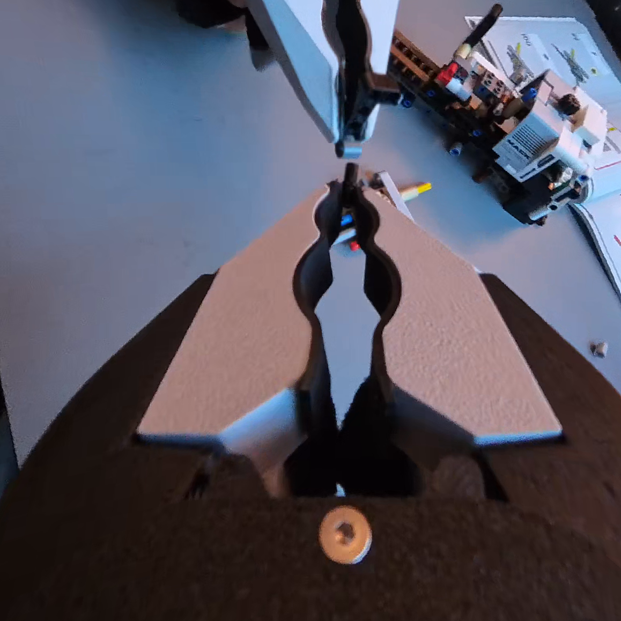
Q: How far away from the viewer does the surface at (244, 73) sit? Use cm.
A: Around 24.4cm
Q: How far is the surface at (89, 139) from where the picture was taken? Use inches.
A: Around 8.2in
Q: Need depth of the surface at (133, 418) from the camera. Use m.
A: Around 0.074m
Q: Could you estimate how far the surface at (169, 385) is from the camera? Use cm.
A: Around 7.7cm
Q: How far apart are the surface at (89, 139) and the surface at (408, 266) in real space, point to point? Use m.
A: Around 0.187m
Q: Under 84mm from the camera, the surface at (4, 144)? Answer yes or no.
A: No
